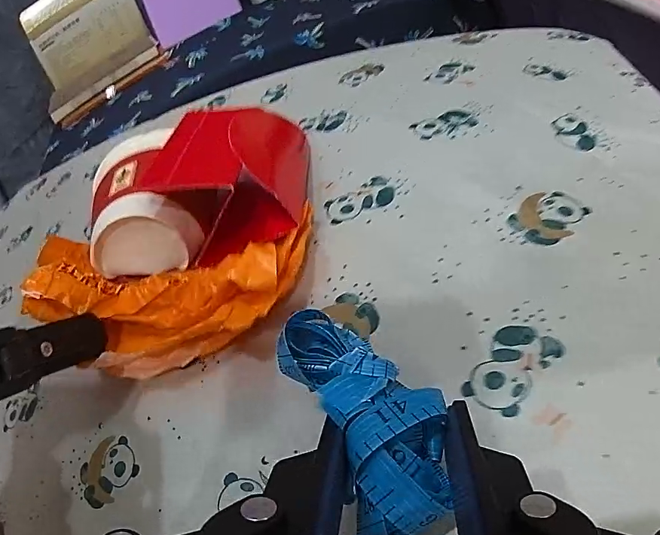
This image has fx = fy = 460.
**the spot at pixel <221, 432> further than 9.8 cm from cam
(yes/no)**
Yes

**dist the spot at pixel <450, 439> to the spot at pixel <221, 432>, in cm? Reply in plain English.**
As the crow flies, the spot at pixel <450, 439> to the spot at pixel <221, 432> is 9.7 cm.

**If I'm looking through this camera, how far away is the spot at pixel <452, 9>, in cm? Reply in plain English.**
From the viewpoint of this photo, the spot at pixel <452, 9> is 61.2 cm away.

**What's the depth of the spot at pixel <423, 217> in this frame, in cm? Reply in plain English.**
The spot at pixel <423, 217> sits 20.6 cm from the camera.

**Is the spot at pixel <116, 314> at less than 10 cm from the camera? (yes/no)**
No

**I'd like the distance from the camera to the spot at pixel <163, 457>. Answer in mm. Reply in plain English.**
The camera is separated from the spot at pixel <163, 457> by 165 mm.

